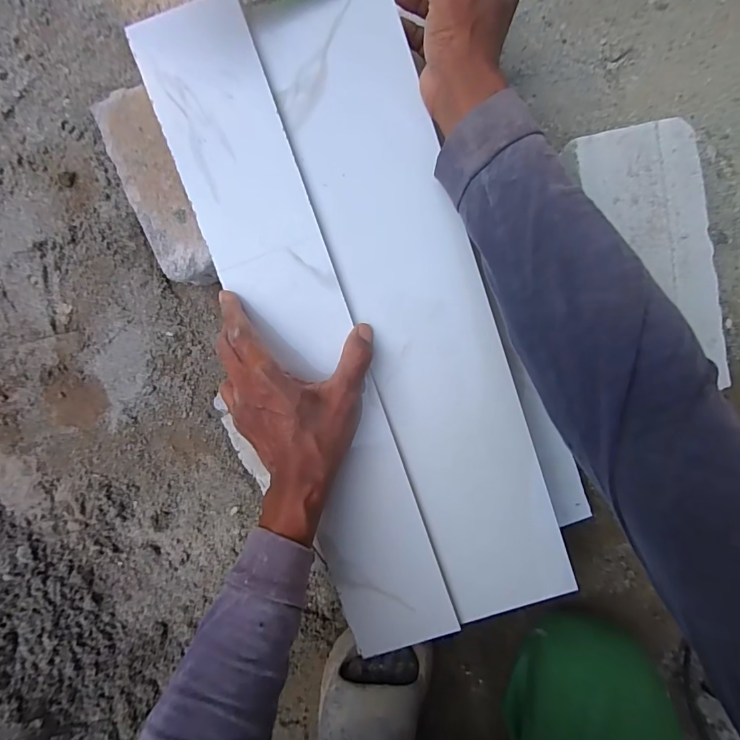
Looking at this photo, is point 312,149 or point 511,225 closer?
point 511,225

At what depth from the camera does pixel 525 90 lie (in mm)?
435

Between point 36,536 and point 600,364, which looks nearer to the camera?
point 600,364

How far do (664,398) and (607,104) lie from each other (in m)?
0.390

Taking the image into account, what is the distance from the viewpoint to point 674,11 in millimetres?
418

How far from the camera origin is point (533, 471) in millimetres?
392

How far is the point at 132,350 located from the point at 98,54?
0.317 meters

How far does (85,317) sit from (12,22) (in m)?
0.322

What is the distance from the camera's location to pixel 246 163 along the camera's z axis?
0.364 meters

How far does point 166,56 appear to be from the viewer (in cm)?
36.1

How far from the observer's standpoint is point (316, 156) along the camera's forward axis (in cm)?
36.7

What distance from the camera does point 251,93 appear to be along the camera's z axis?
1.175 feet

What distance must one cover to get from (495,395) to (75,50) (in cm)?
56.9

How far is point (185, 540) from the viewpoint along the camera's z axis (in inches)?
19.93

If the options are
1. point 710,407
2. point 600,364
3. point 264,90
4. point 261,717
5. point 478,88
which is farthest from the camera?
point 264,90

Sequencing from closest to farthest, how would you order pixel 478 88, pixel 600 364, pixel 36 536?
pixel 600 364 → pixel 478 88 → pixel 36 536

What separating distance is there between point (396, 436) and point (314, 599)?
0.837 ft

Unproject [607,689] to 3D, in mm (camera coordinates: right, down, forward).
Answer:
(218, 291, 386)

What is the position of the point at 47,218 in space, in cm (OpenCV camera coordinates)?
(-34.6, -16.5, 46.9)

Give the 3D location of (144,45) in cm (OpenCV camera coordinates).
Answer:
(-19.0, -27.7, 36.0)

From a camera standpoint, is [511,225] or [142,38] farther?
[142,38]

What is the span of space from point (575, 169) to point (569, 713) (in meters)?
0.501

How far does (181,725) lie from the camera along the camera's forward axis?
272 mm
